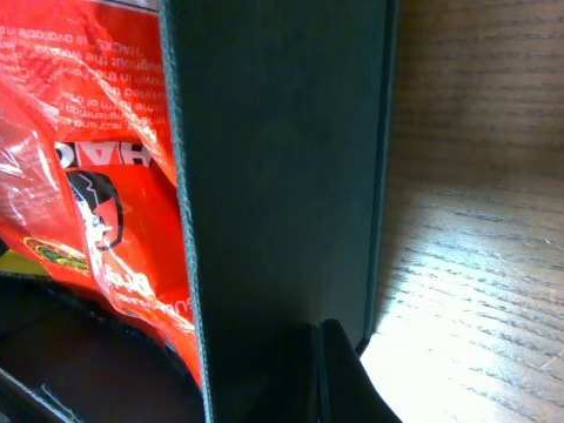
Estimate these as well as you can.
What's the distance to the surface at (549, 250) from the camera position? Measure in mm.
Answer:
Approximately 101 mm
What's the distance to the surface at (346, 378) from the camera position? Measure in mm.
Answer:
Approximately 66 mm
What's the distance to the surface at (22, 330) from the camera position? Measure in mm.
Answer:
Approximately 154 mm
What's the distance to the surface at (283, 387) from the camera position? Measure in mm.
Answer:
Approximately 65 mm
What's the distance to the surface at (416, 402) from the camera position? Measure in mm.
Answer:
Approximately 142 mm
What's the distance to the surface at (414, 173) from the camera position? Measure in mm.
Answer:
Approximately 116 mm
